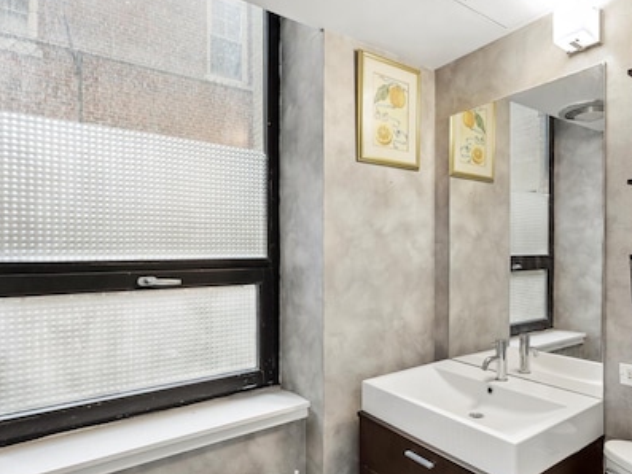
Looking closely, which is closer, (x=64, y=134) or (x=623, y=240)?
(x=623, y=240)

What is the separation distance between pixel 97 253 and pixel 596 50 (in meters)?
1.93

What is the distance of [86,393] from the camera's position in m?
1.66

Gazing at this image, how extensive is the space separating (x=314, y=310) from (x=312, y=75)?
0.99 m

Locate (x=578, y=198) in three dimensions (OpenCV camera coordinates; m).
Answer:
(0.98, -0.14, 1.50)

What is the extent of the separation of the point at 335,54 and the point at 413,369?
55.2 inches

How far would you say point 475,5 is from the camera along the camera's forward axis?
162 cm

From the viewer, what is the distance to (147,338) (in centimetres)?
178

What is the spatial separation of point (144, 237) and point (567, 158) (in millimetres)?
1652

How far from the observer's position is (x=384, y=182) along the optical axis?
1.98m

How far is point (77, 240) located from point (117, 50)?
2.39ft

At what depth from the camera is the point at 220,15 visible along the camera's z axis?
2020mm

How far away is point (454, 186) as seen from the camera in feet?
6.70

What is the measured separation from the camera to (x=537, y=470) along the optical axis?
116 cm

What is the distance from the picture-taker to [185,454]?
164 centimetres

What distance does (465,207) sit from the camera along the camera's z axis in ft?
6.56

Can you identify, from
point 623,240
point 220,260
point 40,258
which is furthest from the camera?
point 220,260

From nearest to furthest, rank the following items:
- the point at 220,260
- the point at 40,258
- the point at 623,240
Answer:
the point at 623,240, the point at 40,258, the point at 220,260

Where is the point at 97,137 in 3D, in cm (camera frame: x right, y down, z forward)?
(-76, -35, 171)

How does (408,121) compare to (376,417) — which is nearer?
(376,417)

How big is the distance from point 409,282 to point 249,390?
34.9 inches

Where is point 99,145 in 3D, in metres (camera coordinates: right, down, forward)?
(-0.76, -0.32, 1.71)
